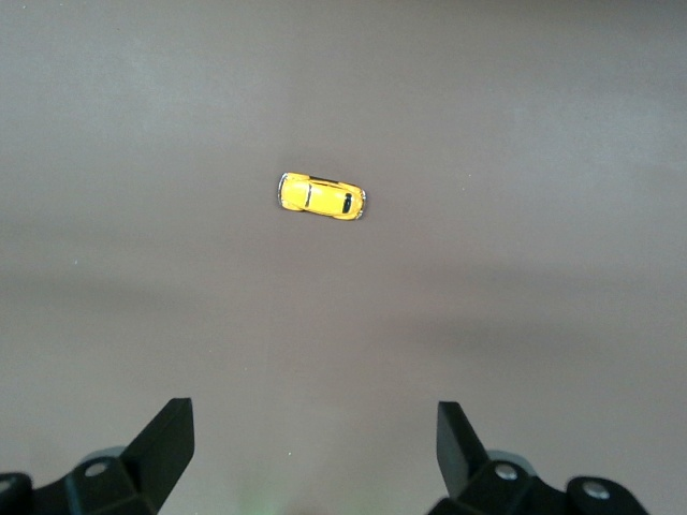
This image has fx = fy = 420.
> Determine whether the yellow beetle car is narrower than 0.74 inches.
no
> Actual length of the yellow beetle car, please. Report lengths in inches.
4.5 inches
